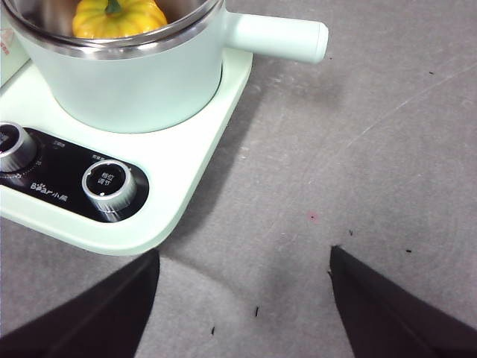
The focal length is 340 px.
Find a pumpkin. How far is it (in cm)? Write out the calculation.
Pixel: (118, 16)
Endpoints: (72, 19), (166, 19)
Size in pixels = 166 - 72 = 94 px
Real size ≈ 7.5 cm
Depth = focal length * real size / size in pixels = 340 * 7.5 / 94 = 27.1 cm
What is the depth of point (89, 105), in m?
0.254
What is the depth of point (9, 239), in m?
0.284
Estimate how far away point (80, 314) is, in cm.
7.9
